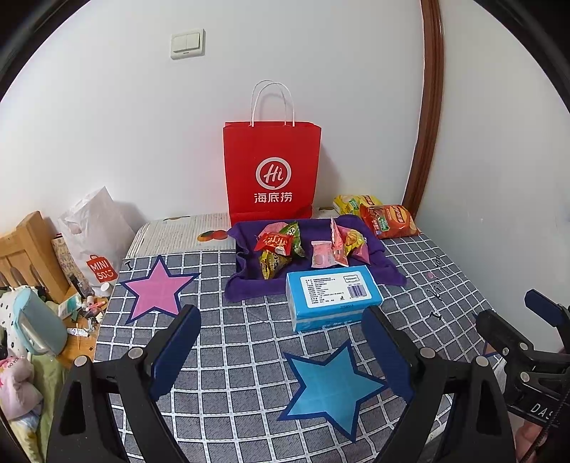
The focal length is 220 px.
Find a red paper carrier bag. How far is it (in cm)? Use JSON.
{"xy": [270, 160], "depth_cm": 47.3}
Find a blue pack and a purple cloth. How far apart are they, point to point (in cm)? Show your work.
Blue pack: pixel (323, 296), depth ≈ 33.8 cm
Purple cloth: pixel (246, 283), depth ≈ 38.4 cm
Difference across the image ≈ 13.0 cm
Depth difference = 38.4 − 33.8 = 4.6 cm
Straight-line distance = √(difference across the image² + depth difference²) = √(13.0² + 4.6²) = 13.8 cm
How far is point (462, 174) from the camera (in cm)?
51.5
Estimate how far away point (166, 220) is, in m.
0.599
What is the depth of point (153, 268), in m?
0.435
